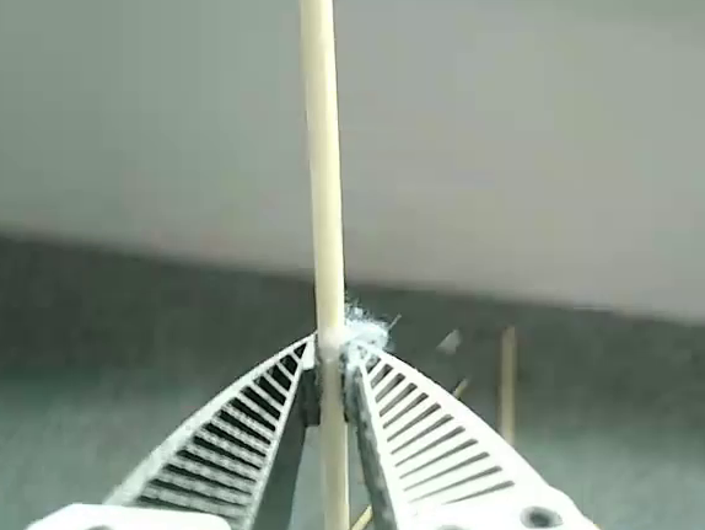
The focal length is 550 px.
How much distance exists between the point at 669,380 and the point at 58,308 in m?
0.454

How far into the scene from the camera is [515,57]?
27.5 cm

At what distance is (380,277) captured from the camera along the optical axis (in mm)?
430

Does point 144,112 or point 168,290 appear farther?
point 168,290

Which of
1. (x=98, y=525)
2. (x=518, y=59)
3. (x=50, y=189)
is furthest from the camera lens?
(x=50, y=189)

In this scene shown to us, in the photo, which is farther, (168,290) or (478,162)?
(168,290)

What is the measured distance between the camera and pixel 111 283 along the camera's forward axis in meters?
0.420

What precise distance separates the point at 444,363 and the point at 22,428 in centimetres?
28.2

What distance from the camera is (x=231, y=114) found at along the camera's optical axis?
1.071ft

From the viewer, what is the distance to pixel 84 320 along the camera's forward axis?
400mm

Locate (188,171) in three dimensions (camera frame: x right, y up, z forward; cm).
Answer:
(-10.7, 6.1, 36.5)

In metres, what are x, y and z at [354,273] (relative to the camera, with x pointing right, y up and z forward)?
(0.001, -0.007, 0.429)

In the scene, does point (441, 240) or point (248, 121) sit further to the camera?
point (441, 240)

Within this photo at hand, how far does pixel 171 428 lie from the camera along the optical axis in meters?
0.359

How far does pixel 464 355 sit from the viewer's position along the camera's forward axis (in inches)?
16.20

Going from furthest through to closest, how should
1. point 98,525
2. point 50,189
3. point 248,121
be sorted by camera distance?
point 50,189
point 248,121
point 98,525

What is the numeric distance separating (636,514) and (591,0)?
1.002 feet

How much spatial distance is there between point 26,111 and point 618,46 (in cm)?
33.4

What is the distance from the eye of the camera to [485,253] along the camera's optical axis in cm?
39.8

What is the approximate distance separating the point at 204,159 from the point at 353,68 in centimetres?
11.9

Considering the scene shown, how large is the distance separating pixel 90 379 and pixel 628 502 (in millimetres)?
362

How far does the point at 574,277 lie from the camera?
1.343 feet

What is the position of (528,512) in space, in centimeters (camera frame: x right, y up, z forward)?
(2.5, -3.5, 7.8)
